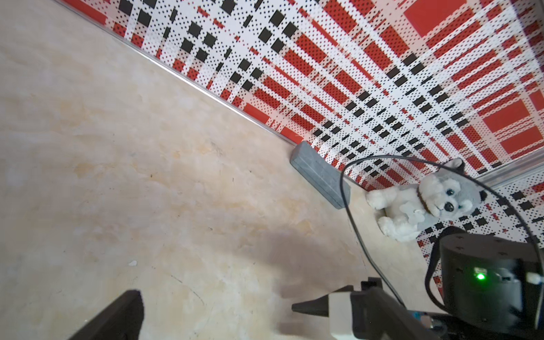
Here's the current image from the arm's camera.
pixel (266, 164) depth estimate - 18 in.
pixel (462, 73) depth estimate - 20 in.
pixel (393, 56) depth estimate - 19 in.
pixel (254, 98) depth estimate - 21 in.
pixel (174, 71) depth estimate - 17 in.
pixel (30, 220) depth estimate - 8 in.
